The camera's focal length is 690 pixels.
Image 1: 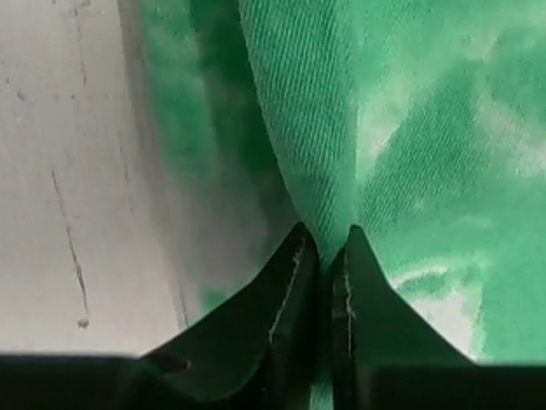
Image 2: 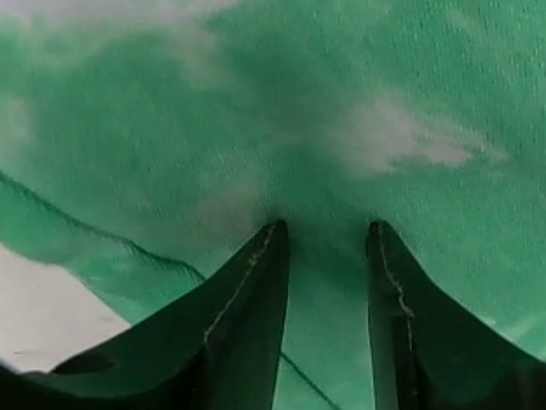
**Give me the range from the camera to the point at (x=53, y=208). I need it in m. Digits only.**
0.158

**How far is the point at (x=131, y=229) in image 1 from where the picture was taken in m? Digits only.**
0.153

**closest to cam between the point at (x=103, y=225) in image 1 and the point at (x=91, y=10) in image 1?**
point at (x=91, y=10) in image 1

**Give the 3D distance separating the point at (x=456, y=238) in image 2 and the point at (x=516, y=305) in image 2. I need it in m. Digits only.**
0.026

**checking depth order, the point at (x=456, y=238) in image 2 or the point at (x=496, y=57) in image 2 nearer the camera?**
point at (x=496, y=57) in image 2

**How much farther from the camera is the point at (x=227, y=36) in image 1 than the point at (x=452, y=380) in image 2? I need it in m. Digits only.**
0.061

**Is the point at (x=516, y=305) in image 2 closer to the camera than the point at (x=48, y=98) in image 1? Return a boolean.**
false

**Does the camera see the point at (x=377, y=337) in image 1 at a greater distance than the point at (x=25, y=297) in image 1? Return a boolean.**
false

